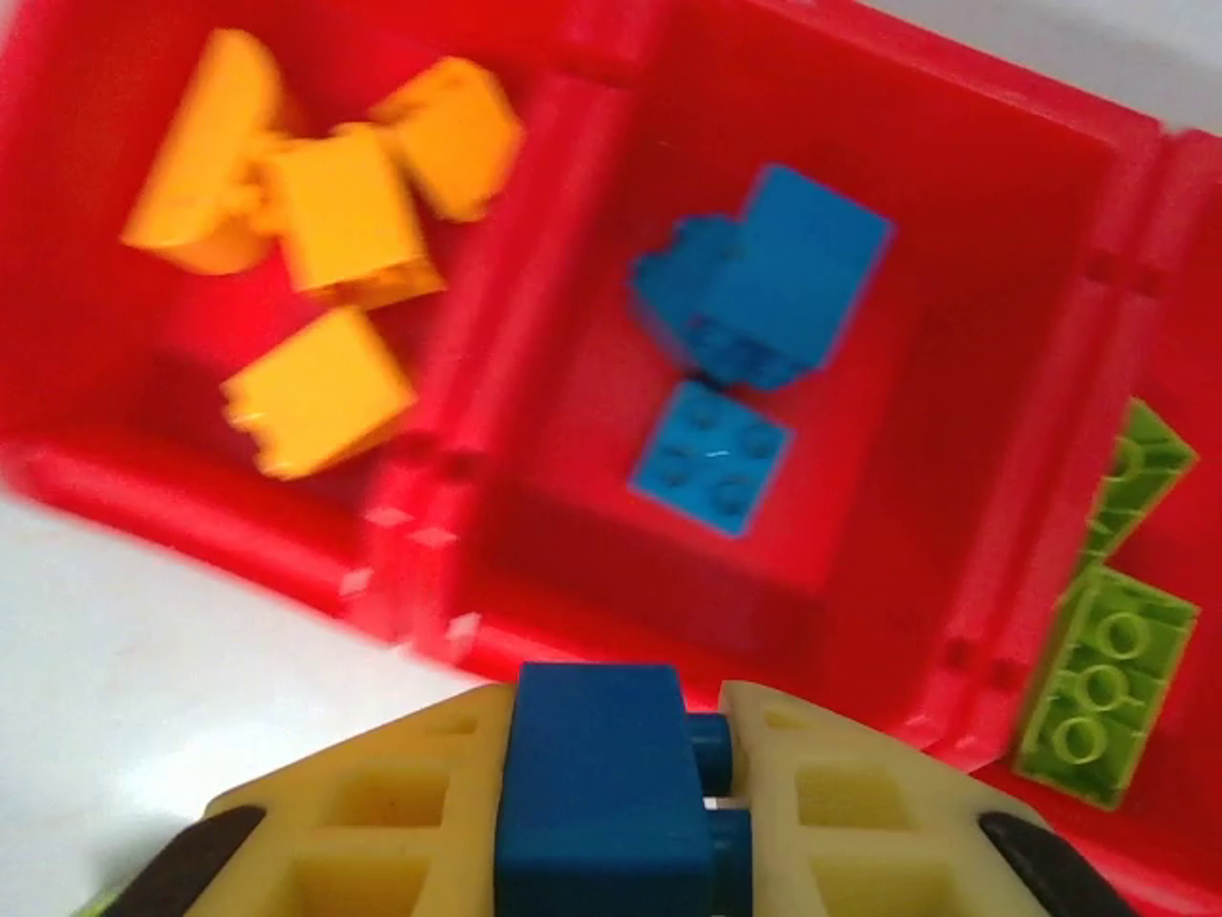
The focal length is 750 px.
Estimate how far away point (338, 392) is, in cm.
20.0
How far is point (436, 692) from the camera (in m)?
0.234
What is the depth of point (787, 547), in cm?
23.1
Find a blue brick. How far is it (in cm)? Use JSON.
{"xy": [711, 459], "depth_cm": 19.3}
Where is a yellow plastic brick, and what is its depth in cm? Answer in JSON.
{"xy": [455, 132], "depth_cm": 20.6}
